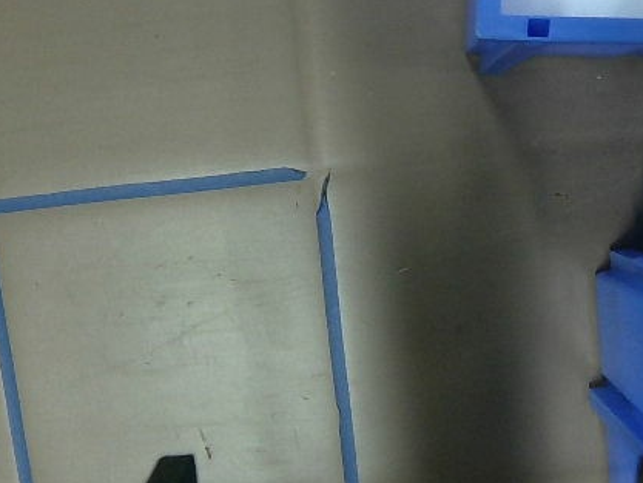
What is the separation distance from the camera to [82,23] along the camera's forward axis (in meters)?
0.488

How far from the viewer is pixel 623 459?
0.476 metres

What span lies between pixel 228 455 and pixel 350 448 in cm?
8.8

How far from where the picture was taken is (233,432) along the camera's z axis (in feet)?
1.692

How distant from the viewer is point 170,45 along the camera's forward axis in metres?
0.486

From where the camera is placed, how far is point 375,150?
1.586 feet

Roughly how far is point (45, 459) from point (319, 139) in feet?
1.009

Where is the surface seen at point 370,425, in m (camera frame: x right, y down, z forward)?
(0.035, 0.131, 0.507)

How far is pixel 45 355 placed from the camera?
520 mm

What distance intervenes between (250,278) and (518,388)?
0.666 feet

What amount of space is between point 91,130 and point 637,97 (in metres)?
0.369

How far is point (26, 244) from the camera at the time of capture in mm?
510

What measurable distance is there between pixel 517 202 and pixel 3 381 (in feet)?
1.270

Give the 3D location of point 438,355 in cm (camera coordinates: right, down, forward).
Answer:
(8.2, 8.0, 49.7)

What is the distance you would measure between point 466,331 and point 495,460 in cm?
9.7

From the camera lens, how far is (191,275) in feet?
1.653

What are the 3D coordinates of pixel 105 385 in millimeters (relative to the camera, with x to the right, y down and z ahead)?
(-155, 103, 519)

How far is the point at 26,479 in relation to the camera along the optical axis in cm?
53.2
